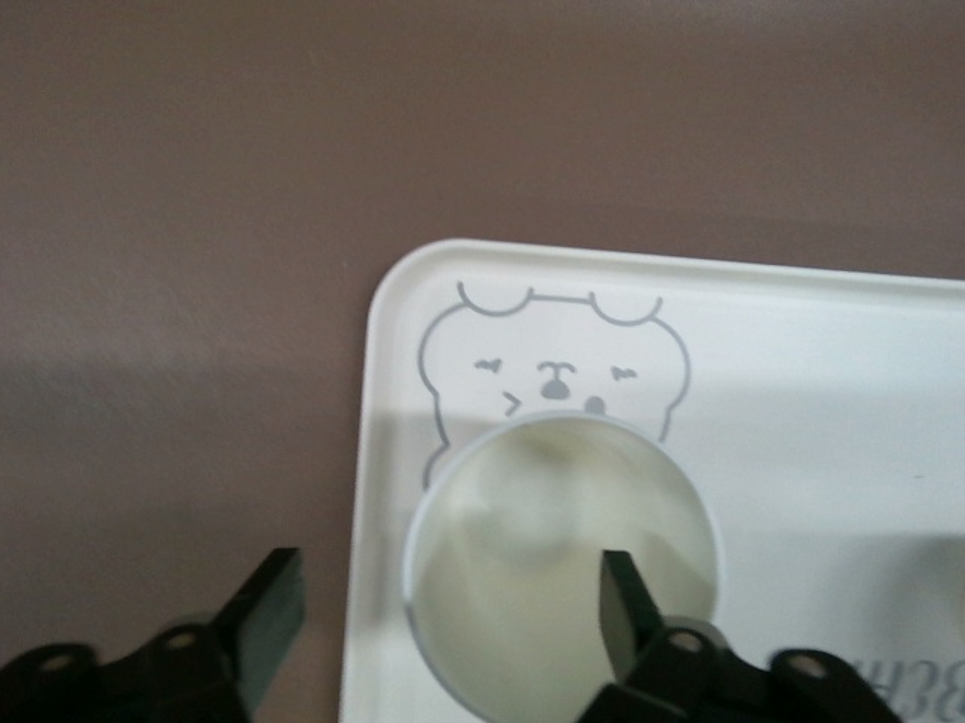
| Euclidean distance to the tray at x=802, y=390 from fingertips | 155 millimetres. |
| sideways and up-down TCP shift to the cup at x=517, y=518 | 21 millimetres right; 4 millimetres up. |
| gripper advance to level with the cup | 46 millimetres. |
